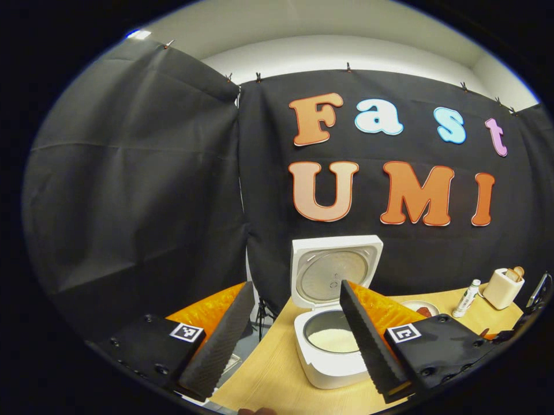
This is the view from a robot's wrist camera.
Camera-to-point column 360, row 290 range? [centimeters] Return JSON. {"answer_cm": 12}
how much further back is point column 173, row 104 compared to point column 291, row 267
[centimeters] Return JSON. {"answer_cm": 15}
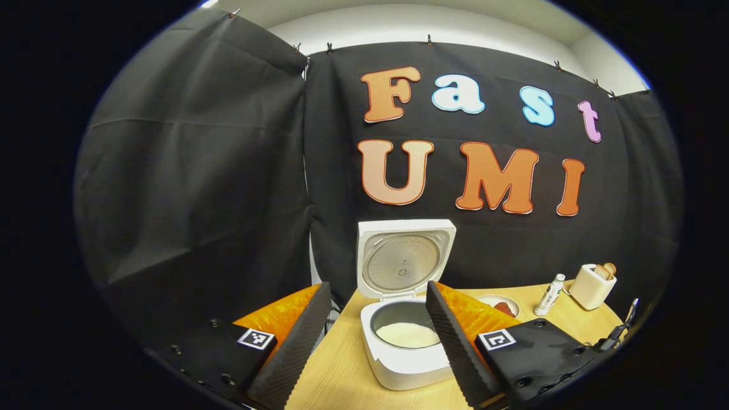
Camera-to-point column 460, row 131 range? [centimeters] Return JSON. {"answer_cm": 74}
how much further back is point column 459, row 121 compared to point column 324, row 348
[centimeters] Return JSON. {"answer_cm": 29}
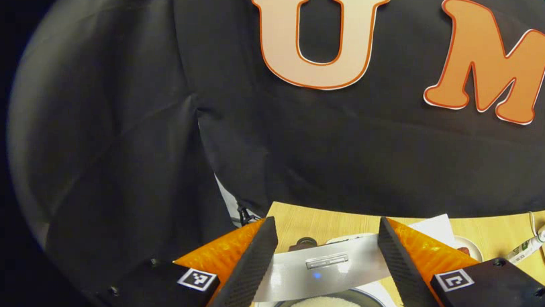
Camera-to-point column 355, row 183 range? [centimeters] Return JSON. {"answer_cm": 67}
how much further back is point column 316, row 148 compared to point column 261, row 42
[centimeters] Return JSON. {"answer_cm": 14}
